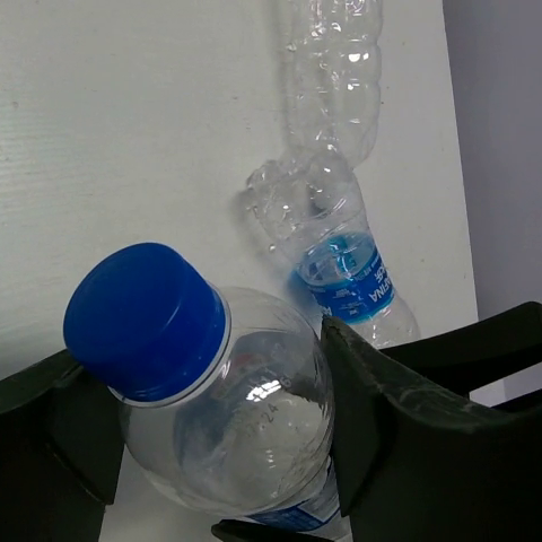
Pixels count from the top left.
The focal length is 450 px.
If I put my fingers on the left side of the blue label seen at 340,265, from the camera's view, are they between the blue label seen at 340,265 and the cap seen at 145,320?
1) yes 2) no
1)
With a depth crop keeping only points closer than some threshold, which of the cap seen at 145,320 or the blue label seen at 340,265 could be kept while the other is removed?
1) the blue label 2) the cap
2)
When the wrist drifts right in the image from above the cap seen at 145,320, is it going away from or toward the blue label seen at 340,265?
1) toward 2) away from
1)
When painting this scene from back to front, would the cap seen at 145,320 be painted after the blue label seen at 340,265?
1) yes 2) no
1)
